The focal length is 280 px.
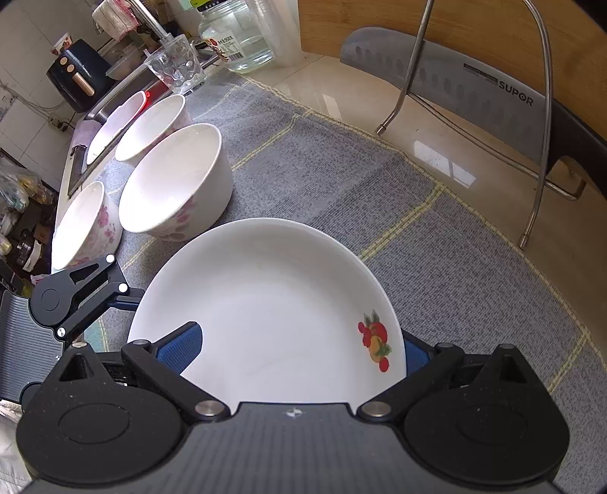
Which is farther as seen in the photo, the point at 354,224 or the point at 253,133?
the point at 253,133

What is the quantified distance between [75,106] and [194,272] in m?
1.246

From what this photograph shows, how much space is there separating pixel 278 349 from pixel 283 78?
1.070 ft

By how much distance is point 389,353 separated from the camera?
0.109 metres

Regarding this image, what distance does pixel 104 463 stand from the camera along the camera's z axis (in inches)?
1.28

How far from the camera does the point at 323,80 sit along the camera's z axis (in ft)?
0.921

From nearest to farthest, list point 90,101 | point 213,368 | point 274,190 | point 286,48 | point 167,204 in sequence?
1. point 213,368
2. point 274,190
3. point 167,204
4. point 286,48
5. point 90,101

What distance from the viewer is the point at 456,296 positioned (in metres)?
0.145

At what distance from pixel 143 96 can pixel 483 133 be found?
2.124 feet

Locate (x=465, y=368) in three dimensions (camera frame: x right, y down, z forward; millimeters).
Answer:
(57, 36, 77)

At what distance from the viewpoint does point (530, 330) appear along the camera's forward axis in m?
0.118

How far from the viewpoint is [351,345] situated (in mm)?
132

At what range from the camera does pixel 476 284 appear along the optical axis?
0.468ft

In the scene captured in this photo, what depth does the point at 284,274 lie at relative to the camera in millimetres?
156

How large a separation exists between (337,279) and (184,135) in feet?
0.651

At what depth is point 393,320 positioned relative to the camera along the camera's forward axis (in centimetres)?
11.0

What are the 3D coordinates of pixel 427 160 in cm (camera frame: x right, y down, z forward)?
(10.0, -7.5, 18.7)

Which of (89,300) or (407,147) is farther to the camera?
(407,147)

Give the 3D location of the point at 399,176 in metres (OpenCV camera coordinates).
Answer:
(0.076, -0.061, 0.190)

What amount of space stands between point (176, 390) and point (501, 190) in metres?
0.218

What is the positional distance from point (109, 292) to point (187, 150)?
14.5cm

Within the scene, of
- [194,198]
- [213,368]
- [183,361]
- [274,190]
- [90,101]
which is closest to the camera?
[183,361]

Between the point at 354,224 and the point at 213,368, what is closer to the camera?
the point at 213,368
